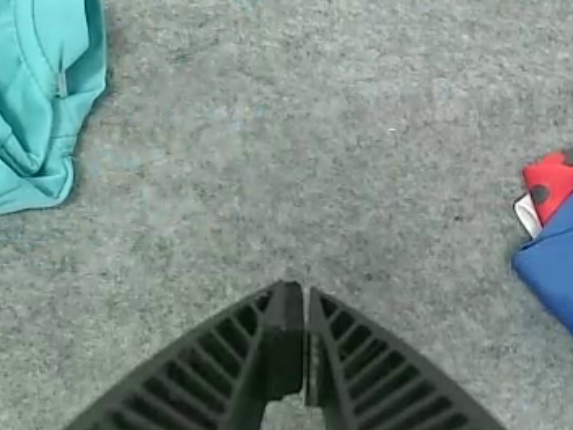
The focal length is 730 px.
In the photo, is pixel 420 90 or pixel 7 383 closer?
pixel 7 383

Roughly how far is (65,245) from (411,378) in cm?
20.7

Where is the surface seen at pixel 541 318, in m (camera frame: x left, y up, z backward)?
(-0.111, -0.045, -0.314)

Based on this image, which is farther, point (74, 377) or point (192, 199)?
point (192, 199)

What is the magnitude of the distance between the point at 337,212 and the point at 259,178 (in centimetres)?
3.7

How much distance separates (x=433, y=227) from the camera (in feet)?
1.058

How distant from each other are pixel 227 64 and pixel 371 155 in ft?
0.257

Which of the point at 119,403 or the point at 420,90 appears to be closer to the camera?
the point at 119,403

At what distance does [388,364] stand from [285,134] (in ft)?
0.732

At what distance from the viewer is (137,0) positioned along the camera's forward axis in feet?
1.126

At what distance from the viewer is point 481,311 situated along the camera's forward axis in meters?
0.309

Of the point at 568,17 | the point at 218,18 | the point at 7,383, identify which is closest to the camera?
the point at 7,383

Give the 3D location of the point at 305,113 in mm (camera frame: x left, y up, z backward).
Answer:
(-8, 46, -333)

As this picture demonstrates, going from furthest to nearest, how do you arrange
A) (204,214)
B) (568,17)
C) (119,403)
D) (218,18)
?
(568,17) > (218,18) > (204,214) > (119,403)

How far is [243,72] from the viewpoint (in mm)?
337

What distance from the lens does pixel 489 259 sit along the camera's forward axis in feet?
1.053

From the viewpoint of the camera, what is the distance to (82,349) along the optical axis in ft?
0.897

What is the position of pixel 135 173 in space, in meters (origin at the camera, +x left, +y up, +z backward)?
(0.061, 0.017, -0.306)

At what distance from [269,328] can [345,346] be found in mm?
14

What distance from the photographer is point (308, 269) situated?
30.2 cm

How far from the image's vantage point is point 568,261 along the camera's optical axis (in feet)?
0.954

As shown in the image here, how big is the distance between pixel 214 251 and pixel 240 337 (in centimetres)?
17.7

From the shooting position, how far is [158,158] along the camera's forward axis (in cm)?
31.1
